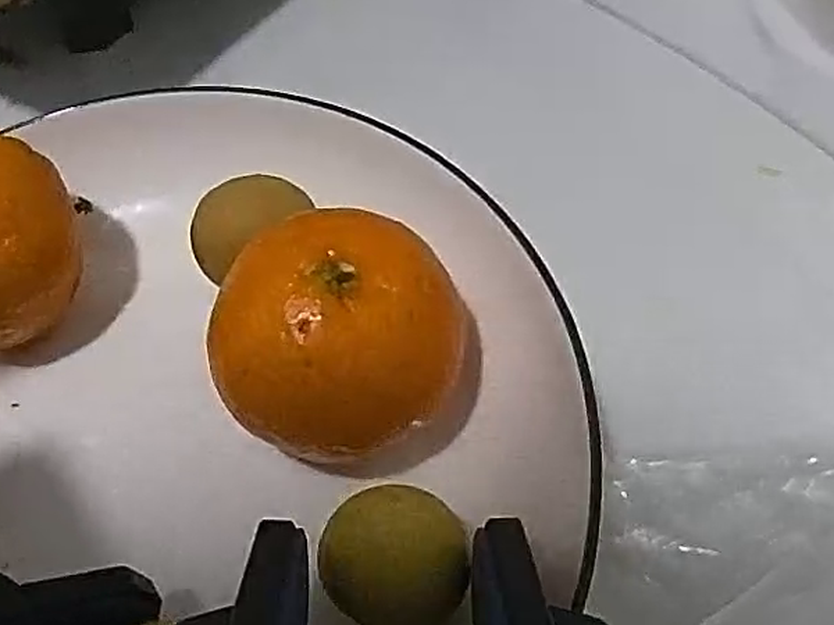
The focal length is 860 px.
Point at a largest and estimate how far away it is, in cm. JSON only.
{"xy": [339, 332], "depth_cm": 13.1}
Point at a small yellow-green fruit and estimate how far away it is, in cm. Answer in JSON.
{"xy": [392, 561], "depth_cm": 12.2}
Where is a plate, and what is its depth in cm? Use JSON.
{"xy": [545, 302], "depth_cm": 14.4}
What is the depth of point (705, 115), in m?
0.215
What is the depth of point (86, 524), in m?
0.153
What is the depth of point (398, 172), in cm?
16.9
